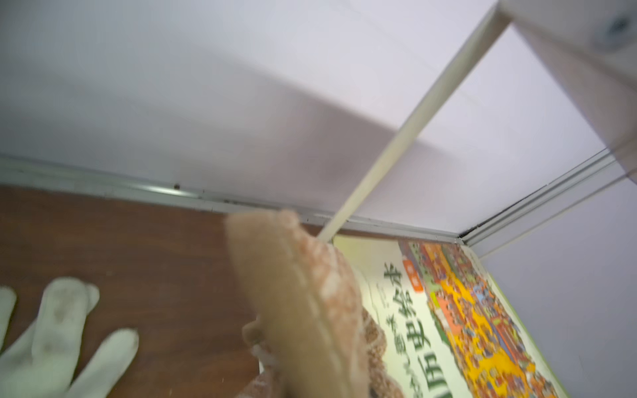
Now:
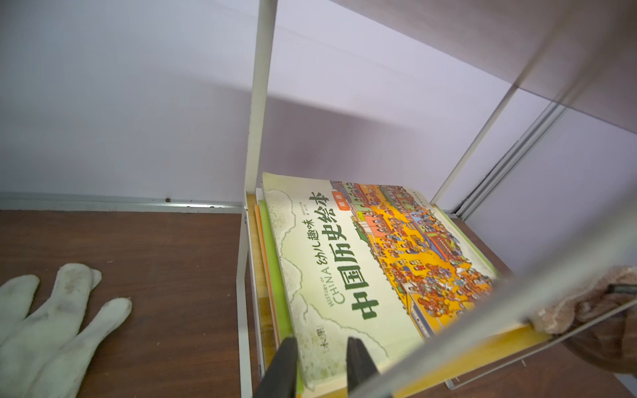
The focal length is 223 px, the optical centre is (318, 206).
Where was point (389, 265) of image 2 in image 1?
[475, 383]
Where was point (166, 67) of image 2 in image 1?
[209, 37]
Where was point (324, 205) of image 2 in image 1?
[400, 286]
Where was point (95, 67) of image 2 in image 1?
[108, 14]
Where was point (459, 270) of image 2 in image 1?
[528, 376]
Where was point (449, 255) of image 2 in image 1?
[515, 353]
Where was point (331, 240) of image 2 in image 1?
[418, 350]
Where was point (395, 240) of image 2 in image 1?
[470, 336]
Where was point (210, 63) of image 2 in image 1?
[267, 44]
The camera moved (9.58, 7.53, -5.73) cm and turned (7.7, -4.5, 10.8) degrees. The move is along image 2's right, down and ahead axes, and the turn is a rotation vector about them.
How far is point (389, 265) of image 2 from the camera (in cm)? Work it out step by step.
In image 1: (475, 383)
Lens distortion: small, but non-square pixels can throw off triangulation
Depth by eye ≈ 20.4 cm
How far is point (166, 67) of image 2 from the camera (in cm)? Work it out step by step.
In image 1: (209, 37)
Lens distortion: small, but non-square pixels can throw off triangulation
Depth by eye ≈ 31.5 cm
